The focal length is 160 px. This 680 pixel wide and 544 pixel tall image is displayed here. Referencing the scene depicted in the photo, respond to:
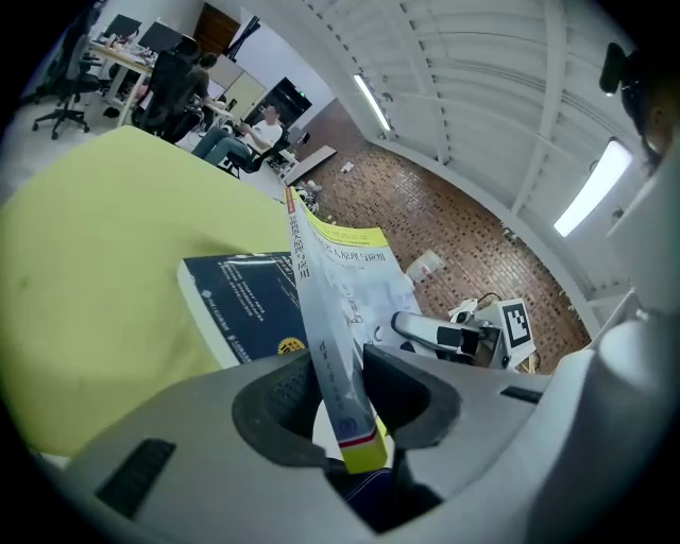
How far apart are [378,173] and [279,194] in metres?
2.19

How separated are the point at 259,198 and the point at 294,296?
40.8 centimetres

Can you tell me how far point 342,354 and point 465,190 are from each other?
3121mm

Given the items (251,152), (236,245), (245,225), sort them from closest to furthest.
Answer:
(236,245)
(245,225)
(251,152)

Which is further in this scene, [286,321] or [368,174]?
[368,174]

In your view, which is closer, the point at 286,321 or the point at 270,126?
the point at 286,321

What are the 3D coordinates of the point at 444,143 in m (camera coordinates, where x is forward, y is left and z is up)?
(2.071, -1.740, 2.162)

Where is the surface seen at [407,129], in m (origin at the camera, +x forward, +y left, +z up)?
(2.607, -1.345, 2.955)

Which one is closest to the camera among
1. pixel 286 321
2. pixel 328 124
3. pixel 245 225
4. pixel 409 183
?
pixel 286 321

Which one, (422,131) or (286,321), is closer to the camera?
(286,321)

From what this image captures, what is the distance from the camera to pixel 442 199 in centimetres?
229.3

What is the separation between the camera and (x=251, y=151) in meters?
1.52

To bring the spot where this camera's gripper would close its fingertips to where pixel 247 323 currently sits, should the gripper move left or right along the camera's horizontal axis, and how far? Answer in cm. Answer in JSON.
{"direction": "left", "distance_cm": 10.5}

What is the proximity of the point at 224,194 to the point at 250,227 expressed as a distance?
11.7 cm

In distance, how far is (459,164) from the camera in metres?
2.24

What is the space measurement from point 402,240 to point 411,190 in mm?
1017

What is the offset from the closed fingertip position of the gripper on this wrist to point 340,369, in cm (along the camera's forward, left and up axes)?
(-3.2, 1.0, 0.0)

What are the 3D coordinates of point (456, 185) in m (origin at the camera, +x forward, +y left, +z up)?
(2.193, -1.895, 1.413)

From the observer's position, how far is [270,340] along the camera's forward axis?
0.15 metres

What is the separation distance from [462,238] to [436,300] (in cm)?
98.4

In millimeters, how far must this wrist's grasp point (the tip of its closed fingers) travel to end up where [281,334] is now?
98

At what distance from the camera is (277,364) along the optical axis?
67mm

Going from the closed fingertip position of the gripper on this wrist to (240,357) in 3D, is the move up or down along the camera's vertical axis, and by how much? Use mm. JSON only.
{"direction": "down", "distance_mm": 25}

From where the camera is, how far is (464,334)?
14.2 centimetres

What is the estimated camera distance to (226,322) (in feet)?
0.42

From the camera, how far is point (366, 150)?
11.573 ft

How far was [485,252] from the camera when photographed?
1792 mm
